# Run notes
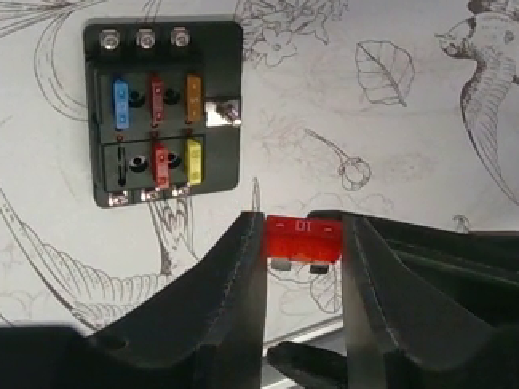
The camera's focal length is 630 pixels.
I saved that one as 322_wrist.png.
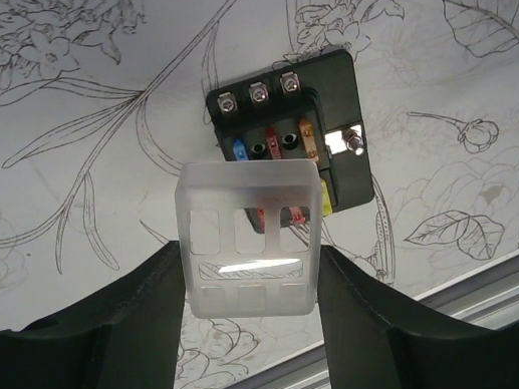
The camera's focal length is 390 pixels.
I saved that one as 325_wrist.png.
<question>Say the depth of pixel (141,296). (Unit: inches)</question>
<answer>3.6</answer>
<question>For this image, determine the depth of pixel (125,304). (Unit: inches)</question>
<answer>3.4</answer>
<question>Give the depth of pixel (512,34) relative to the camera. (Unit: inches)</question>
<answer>7.3</answer>
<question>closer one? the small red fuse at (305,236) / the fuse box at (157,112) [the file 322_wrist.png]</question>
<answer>small red fuse</answer>
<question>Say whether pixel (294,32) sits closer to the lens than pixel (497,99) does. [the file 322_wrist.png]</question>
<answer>Yes</answer>
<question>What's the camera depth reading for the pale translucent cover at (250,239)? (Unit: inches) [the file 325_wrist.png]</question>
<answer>5.7</answer>
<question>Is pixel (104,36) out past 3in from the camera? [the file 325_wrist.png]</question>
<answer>Yes</answer>
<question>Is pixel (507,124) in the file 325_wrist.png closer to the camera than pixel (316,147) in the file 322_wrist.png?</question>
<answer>Yes</answer>
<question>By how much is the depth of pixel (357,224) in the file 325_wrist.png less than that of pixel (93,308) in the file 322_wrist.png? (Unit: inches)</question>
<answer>3.7</answer>
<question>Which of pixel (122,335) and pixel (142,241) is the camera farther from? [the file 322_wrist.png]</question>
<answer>pixel (142,241)</answer>
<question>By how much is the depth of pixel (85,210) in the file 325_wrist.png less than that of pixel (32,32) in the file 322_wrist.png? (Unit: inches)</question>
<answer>1.8</answer>
